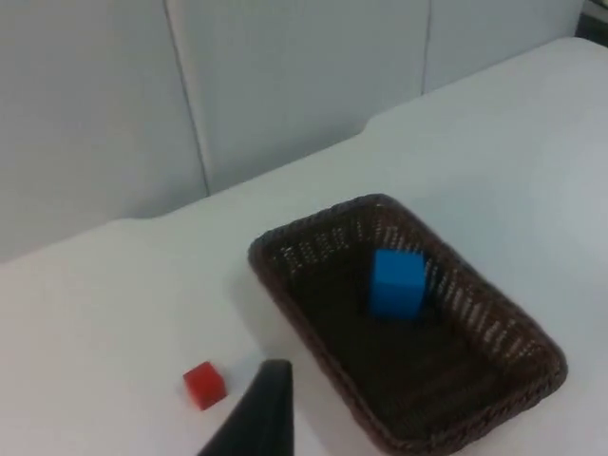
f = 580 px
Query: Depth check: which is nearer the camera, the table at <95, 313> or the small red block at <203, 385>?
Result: The small red block
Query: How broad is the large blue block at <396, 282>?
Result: 5.5 cm
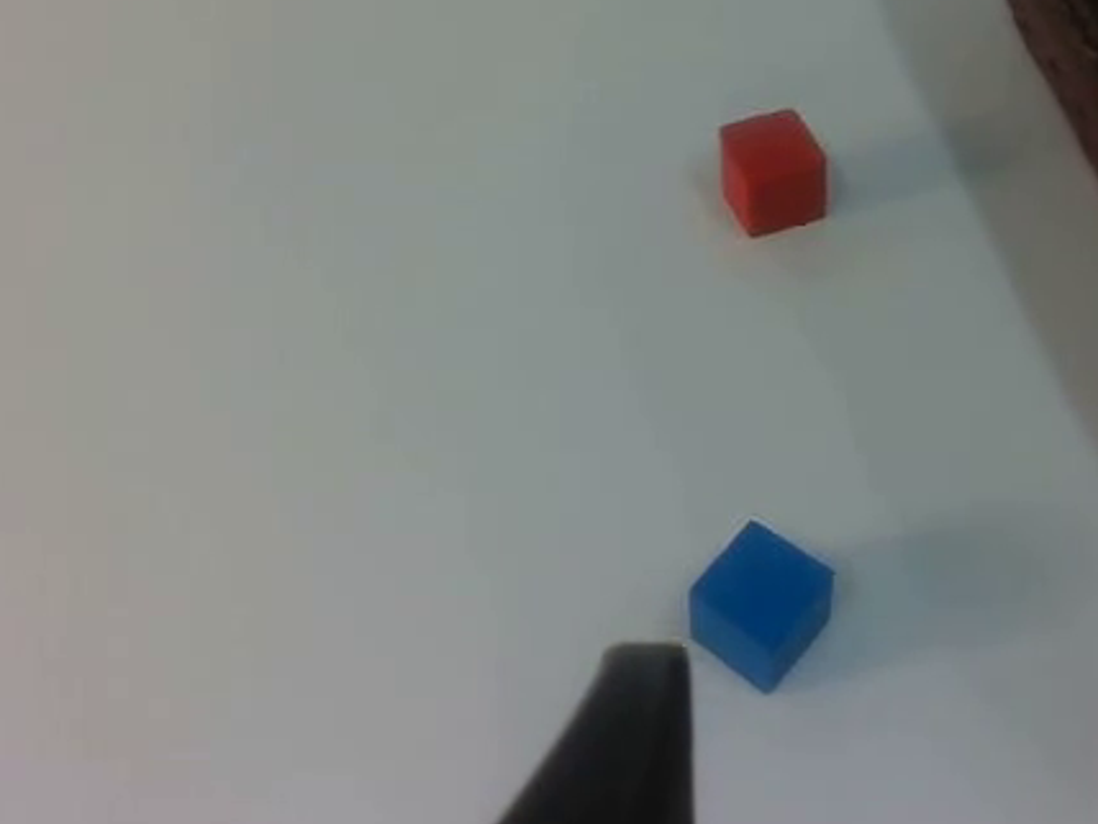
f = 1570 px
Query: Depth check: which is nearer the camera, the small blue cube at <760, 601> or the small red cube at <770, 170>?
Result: The small blue cube
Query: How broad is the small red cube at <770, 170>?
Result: 4.0 cm
